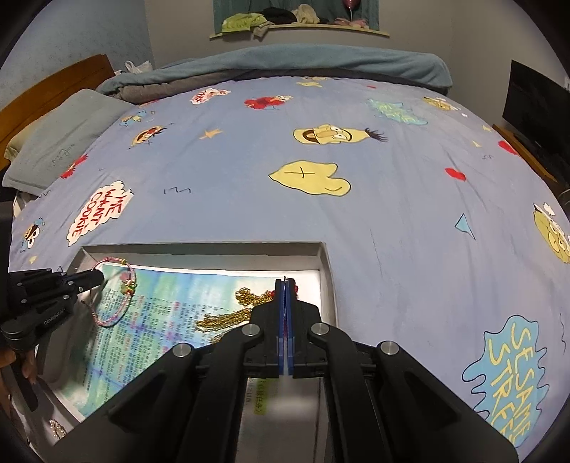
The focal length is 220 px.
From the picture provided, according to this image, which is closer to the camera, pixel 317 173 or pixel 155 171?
pixel 317 173

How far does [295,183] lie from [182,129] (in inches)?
14.95

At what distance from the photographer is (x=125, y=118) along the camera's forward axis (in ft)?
2.047

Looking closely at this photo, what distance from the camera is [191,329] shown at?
0.151 m

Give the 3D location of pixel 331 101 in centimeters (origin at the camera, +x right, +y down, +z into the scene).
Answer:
(12.3, -33.3, 47.2)

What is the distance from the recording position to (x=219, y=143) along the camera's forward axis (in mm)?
363

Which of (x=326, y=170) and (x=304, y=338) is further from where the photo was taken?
(x=326, y=170)

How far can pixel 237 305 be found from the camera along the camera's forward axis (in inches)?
6.39

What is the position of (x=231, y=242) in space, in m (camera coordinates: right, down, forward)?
(-0.039, 0.007, 0.162)

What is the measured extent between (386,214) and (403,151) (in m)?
0.161

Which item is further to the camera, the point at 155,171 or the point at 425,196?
the point at 155,171

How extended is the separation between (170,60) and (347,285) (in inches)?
95.88

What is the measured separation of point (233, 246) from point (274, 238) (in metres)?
0.051

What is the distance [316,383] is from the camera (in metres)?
0.116

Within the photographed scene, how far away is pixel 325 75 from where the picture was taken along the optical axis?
72.1 cm

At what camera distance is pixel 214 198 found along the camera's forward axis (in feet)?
0.836

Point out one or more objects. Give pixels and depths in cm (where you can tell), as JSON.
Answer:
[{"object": "cartoon-print bedsheet", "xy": [356, 221], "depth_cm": 20.6}, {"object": "grey pillow", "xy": [68, 142]}, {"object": "rolled teal blanket", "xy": [303, 66], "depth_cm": 71.2}]

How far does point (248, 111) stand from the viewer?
47.0cm
